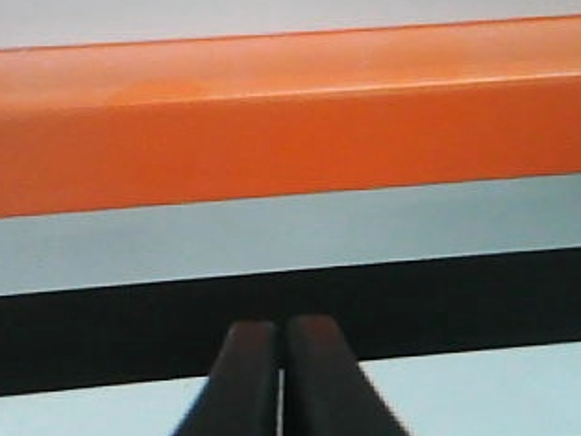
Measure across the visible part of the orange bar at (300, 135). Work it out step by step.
True size ~ 3.2 cm
Opposite edges: (294, 35), (304, 190)
Size in the image = sqrt((304 - 294)**2 + (190 - 35)**2) = 155 px
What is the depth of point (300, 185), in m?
0.18
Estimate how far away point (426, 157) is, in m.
0.18
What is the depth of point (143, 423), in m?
0.22
